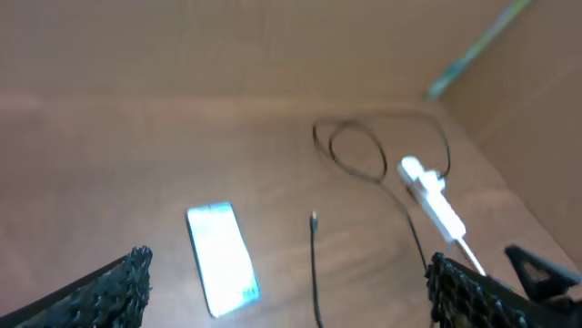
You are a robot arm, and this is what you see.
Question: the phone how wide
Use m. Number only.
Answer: 0.079

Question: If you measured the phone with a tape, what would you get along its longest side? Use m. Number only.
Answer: 0.165

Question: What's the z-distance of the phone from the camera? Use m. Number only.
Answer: 0.445

